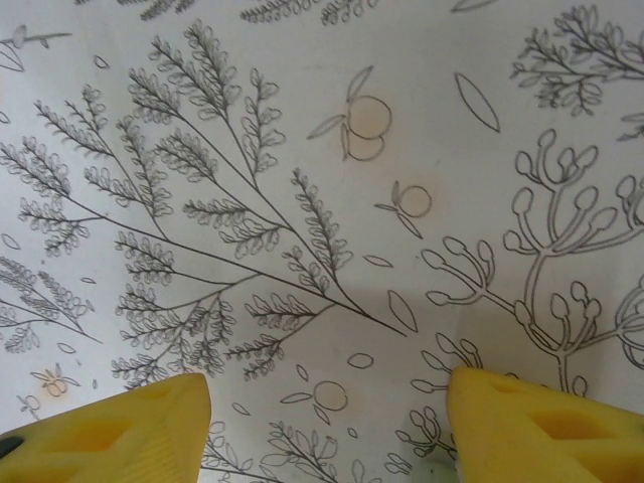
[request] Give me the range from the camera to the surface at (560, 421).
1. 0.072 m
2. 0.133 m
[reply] 1. 0.072 m
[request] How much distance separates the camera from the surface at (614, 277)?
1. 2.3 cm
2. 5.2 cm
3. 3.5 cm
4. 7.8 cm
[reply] 4. 7.8 cm
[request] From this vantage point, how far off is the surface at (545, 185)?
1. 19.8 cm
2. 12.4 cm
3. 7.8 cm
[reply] 3. 7.8 cm
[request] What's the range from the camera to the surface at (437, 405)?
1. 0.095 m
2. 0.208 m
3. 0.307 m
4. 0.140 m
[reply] 1. 0.095 m
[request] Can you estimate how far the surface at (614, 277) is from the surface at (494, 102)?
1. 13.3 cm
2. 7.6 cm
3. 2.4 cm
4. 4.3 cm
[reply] 4. 4.3 cm
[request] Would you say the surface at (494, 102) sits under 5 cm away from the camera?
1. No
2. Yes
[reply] 1. No
